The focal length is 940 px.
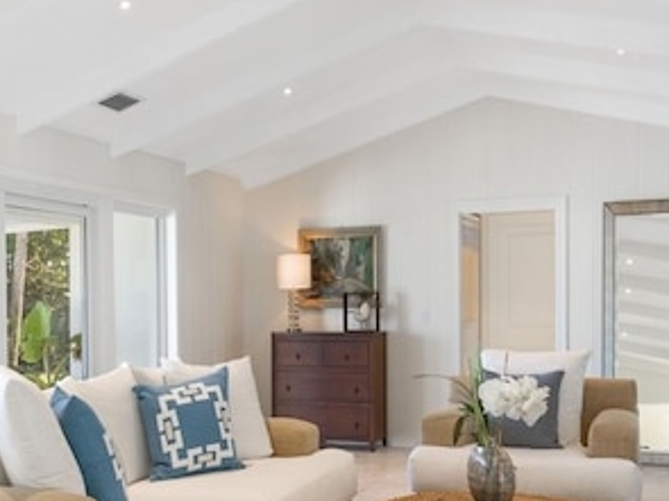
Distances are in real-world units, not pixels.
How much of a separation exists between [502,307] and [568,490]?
15.1 ft

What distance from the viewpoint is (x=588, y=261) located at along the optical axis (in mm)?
7628

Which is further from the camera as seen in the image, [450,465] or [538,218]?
[538,218]

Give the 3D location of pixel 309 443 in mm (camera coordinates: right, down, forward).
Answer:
(-125, 951, 4564)

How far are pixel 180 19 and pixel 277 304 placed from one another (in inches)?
150

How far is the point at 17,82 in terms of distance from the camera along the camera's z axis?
5.24 meters

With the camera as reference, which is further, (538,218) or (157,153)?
(538,218)

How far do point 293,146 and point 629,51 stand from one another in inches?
127

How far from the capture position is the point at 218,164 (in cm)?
775

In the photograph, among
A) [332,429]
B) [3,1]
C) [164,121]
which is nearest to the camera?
[3,1]

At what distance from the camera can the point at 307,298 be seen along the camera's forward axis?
8323mm

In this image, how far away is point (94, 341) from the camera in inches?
255

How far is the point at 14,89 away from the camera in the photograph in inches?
209

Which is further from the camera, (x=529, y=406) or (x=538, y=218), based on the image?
(x=538, y=218)

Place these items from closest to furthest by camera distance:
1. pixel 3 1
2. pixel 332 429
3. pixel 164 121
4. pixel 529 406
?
pixel 529 406 → pixel 3 1 → pixel 164 121 → pixel 332 429

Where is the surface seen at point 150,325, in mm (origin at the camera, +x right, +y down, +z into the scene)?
(-1475, 600, 7384)

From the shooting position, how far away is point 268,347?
8.53 meters

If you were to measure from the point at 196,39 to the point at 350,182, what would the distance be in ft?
10.7

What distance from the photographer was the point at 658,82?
632 centimetres

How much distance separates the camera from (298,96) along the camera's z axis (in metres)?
6.96

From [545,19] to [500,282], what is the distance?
386cm

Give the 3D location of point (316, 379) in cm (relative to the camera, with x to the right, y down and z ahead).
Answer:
(-16, 110, 789)

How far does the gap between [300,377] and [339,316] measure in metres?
0.69
